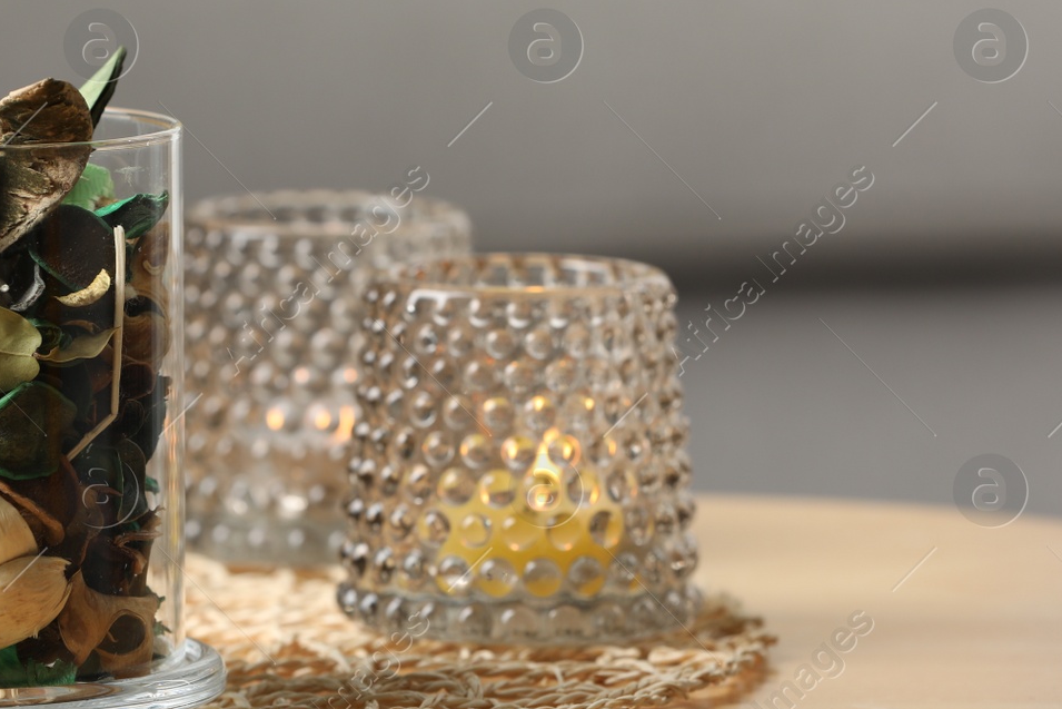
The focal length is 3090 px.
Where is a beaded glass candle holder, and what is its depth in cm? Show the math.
Position in the image: (522, 453)
Edge pixels: (518, 639), (522, 254)
Apparent size = sqrt((522 - 518)**2 + (639 - 254)**2) = 385 px
Real size ~ 8.7 cm
Distance = focal length * real size / apparent size = 3090 * 8.7 / 385 = 69.8 cm
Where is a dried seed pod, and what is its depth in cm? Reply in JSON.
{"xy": [30, 164], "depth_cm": 60.8}
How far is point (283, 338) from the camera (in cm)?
79.8
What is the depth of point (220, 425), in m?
0.799
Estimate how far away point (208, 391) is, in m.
0.800
